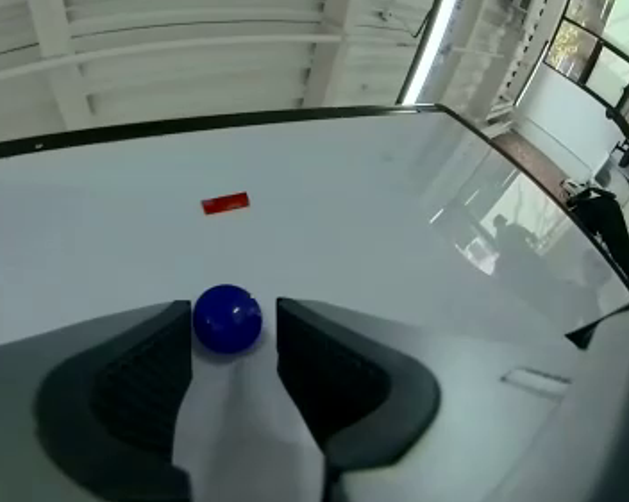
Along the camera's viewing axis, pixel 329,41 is 1.26 meters out.
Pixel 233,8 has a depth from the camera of 0.96 meters.
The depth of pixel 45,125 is 0.83 meters.
